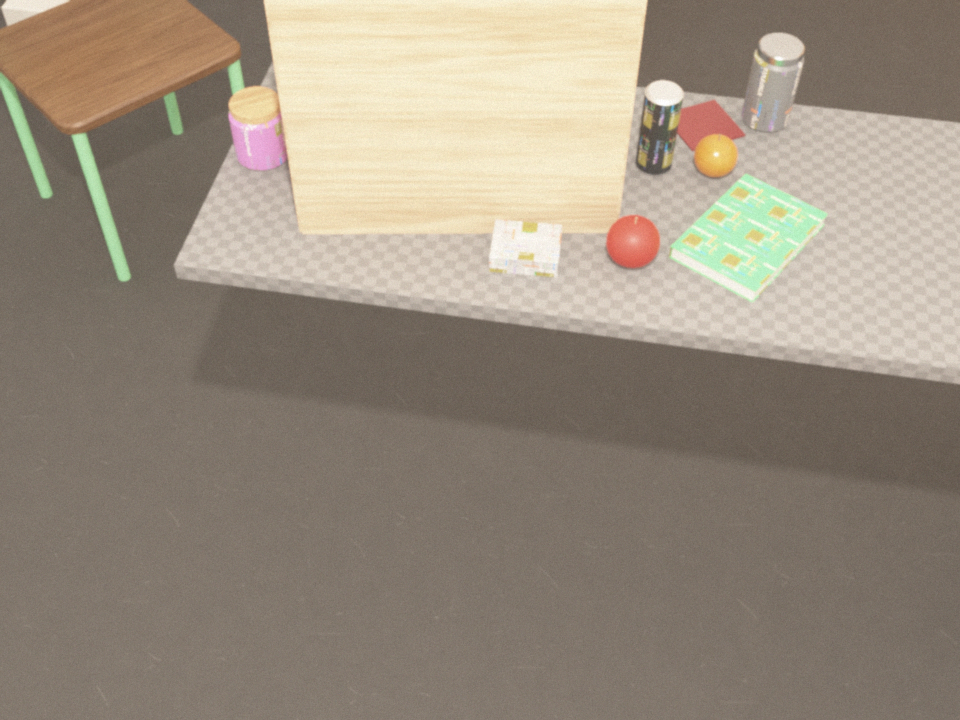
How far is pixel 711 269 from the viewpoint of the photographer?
5.154ft

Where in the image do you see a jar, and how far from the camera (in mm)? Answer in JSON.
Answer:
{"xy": [258, 128], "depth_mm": 1656}

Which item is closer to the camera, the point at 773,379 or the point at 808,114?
the point at 808,114

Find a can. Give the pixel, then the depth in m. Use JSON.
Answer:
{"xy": [658, 127], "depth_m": 1.644}

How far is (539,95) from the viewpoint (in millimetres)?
1459

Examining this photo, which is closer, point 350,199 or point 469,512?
point 350,199

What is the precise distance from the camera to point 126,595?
2.236 m

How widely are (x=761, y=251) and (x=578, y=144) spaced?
29.1 centimetres

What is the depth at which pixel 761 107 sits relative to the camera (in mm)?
1744

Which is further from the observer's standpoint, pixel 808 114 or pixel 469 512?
pixel 469 512

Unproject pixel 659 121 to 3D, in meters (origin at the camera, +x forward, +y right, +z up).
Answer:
(1.636, 0.248, 0.330)

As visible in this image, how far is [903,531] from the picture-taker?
91.96 inches

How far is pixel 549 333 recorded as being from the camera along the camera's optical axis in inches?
105.04

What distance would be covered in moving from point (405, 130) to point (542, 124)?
173 millimetres

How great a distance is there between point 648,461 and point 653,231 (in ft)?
3.182

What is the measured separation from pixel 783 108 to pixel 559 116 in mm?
438

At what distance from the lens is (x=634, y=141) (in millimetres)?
1765

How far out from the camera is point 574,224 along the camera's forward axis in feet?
5.334

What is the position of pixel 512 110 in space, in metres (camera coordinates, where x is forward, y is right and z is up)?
(1.476, 0.041, 0.311)
